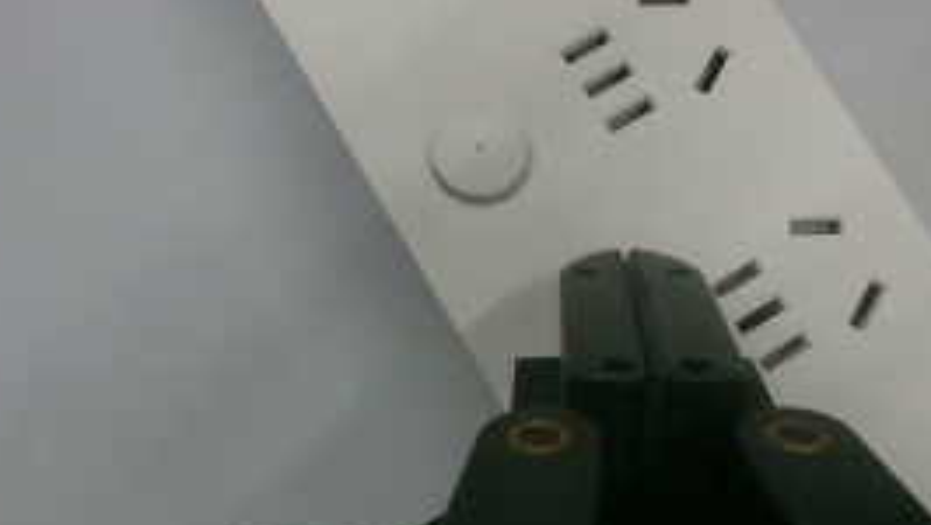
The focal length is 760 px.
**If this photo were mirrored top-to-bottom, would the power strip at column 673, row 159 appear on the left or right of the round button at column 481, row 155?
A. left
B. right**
B. right

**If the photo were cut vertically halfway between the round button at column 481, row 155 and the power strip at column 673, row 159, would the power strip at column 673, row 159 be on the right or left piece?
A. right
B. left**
A. right

